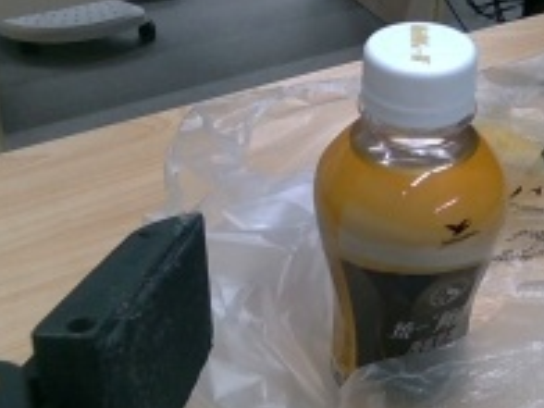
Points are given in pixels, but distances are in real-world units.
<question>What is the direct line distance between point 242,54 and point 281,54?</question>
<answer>11.1 cm</answer>
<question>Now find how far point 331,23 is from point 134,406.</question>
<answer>189.4 cm</answer>
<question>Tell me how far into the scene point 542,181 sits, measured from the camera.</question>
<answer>31.4 cm</answer>
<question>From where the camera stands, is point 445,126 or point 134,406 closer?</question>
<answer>point 134,406</answer>
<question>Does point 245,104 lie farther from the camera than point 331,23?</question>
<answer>no</answer>
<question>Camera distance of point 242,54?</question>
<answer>175.3 cm</answer>
